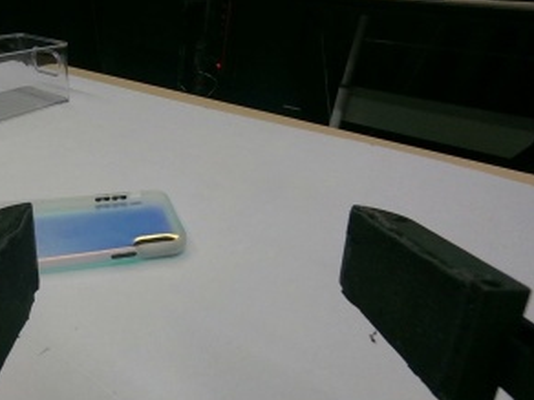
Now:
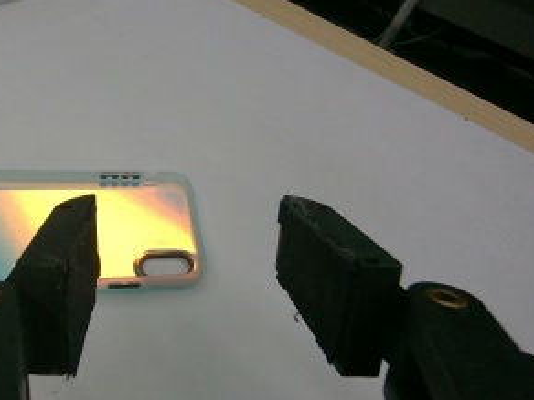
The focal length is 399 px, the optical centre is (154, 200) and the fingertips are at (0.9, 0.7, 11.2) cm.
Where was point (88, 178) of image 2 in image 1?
[86, 202]
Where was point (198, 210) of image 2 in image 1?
[177, 211]
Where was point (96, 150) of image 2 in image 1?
[90, 186]
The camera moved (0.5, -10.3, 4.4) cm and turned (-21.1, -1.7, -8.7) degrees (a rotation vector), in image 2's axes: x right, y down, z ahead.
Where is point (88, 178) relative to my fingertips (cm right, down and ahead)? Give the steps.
Match in image 1: (86, 202)
Lens distortion: small
Without the rotation = (86, 202) rotated by (21.1, 1.7, 8.7) degrees = (106, 39)
Shift in y = 39 − 178 = -139 px
Pixels from centre = 39 − 200 = -161 px
Depth = (focal length × move down − pixels from centre × move ahead) / shift = (399 × (-10.3) − (-161) × 4.4) / (-139) = (-4109.7 − (-708.4)) / (-139) = -3401.3 / (-139) = 24.5 cm
Right of the camera = (x − centre x) × depth / focal length = (88 − 154) × 24.5 / 399 = -4.1 cm
Down from the camera = (y − centre y) × depth / focal length = (178 − 200) × 24.5 / 399 = -1.4 cm
From the fingertips = (right, down, depth) − fingertips = (-4.1, -1.4, 24.5) − (0.9, 0.7, 11.2) = (-5.0, -2.1, 13.3) cm
Is that point where the fingertips would close? no
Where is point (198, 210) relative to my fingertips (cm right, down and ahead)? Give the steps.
Match in image 1: (177, 211)
Lens distortion: small
Without the rotation = (177, 211) rotated by (21.1, 1.7, 8.7) degrees = (200, 64)
Shift in y = 64 − 210 = -146 px
Pixels from centre = 64 − 200 = -136 px
Depth = (focal length × move down − pixels from centre × move ahead) / shift = (399 × (-10.3) − (-136) × 4.4) / (-146) = (-4109.7 − (-598.4)) / (-146) = -3511.3 / (-146) = 24.1 cm
Right of the camera = (x − centre x) × depth / focal length = (198 − 154) × 24.1 / 399 = 2.7 cm
Down from the camera = (y − centre y) × depth / focal length = (210 − 200) × 24.1 / 399 = 0.6 cm
From the fingertips = (right, down, depth) − fingertips = (2.7, 0.6, 24.1) − (0.9, 0.7, 11.2) = (1.8, -0.1, 12.9) cm
Is that point where the fingertips would close? no
